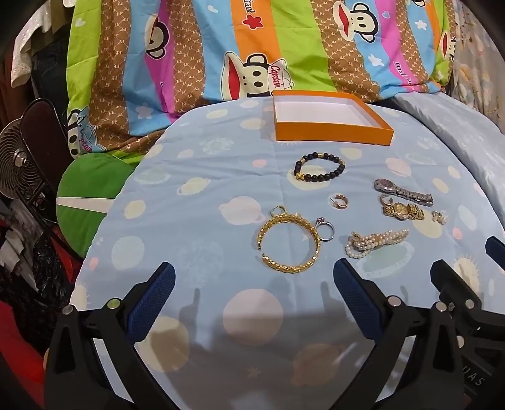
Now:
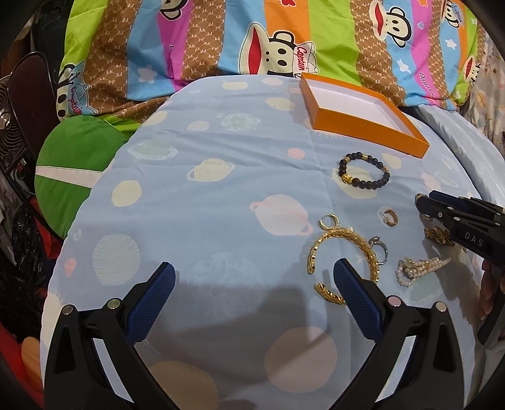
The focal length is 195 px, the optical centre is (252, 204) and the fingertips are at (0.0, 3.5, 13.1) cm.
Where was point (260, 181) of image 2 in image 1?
[228, 189]
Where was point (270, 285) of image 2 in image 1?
[229, 259]
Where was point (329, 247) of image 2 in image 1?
[277, 230]
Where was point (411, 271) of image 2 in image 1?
[359, 244]
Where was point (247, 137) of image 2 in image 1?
[221, 157]
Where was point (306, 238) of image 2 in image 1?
[259, 225]
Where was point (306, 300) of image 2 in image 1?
[255, 268]
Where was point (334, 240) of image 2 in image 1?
[282, 224]
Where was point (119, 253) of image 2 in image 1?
[130, 249]
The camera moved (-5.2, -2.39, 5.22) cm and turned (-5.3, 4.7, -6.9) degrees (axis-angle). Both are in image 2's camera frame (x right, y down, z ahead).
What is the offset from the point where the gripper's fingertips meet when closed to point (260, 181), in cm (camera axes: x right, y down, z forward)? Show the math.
Same point in image 1: (228, 189)
Lens distortion: small
Without the rotation = (228, 189) rotated by (5.3, -4.7, 6.9) degrees = (214, 167)
Parallax in x = 214 − 260 = -46 px
Pixels from centre = 214 − 252 = -38 px
Depth = (focal length × move right − pixels from centre × move ahead) / parallax = (195 × (-5.2) − (-38) × 5.22) / (-46) = (-1014 − (-198.36)) / (-46) = -815.64 / (-46) = 17.7 cm
Right of the camera = (x − centre x) × depth / focal length = (260 − 252) × 17.7 / 195 = 0.7 cm
Down from the camera = (y − centre y) × depth / focal length = (181 − 204) × 17.7 / 195 = -2.1 cm
Offset = (right, down, depth) − fingertips = (0.7, -2.1, 17.7) − (0.0, 3.5, 13.1) = (0.7, -5.6, 4.6) cm
If I closed now, would that point be between the fingertips? no
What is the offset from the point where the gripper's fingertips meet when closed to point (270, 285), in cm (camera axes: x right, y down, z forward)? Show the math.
Same point in image 1: (229, 259)
Lens distortion: small
Without the rotation = (229, 259) rotated by (5.3, -4.7, 6.9) degrees = (208, 237)
Parallax in x = 208 − 270 = -62 px
Pixels from centre = 208 − 252 = -44 px
Depth = (focal length × move right − pixels from centre × move ahead) / parallax = (195 × (-5.2) − (-44) × 5.22) / (-62) = (-1014 − (-229.68)) / (-62) = -784.32 / (-62) = 12.7 cm
Right of the camera ≈ 1.2 cm
Down from the camera ≈ 5.6 cm
Offset = (right, down, depth) − fingertips = (1.2, 5.6, 12.7) − (0.0, 3.5, 13.1) = (1.2, 2.1, -0.4) cm
If I closed now, would that point be between the fingertips? no
